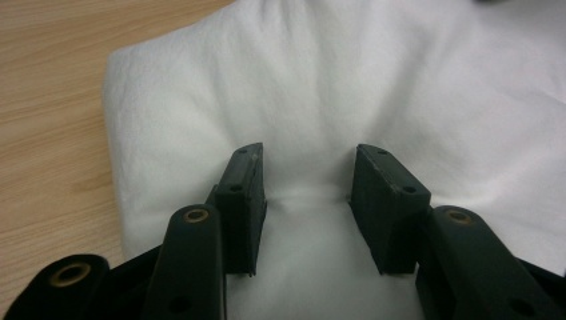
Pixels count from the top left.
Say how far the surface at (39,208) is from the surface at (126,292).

12 cm

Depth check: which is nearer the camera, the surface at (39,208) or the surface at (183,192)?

the surface at (183,192)

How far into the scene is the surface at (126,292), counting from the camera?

6 cm

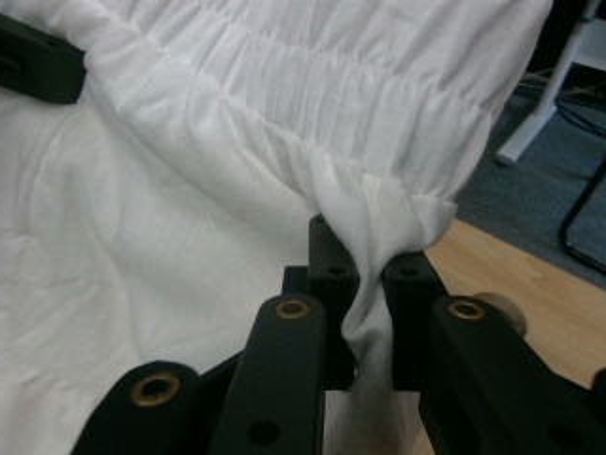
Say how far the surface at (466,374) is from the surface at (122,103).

14 cm

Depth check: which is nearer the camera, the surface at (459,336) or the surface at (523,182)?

the surface at (459,336)

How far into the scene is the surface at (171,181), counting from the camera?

14 cm

